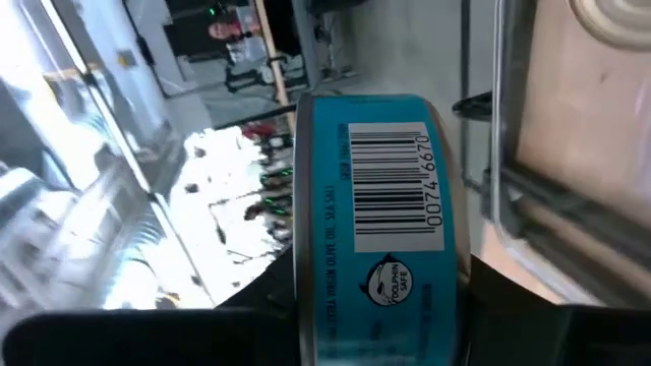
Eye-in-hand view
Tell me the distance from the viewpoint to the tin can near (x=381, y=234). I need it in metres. Approximately 0.065 metres.
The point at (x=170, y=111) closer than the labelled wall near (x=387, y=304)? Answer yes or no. no
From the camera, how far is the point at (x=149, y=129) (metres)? Looks like 3.213 metres.
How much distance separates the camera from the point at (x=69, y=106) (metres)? Close to 2.898 metres.
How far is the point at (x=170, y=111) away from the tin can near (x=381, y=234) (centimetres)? Looks like 354.4 centimetres.
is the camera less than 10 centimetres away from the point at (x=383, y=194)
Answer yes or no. yes
